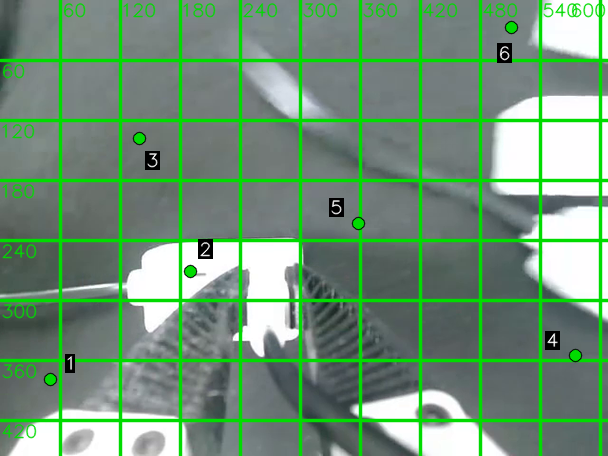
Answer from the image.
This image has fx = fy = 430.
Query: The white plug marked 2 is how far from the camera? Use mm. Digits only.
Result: 138
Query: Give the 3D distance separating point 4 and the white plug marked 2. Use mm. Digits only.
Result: 136
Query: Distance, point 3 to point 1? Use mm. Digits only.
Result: 92
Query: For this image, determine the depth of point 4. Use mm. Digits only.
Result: 151
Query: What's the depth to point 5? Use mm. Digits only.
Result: 150
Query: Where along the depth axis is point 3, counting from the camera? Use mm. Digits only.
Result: 149
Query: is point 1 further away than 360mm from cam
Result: nope
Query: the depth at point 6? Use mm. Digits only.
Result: 145
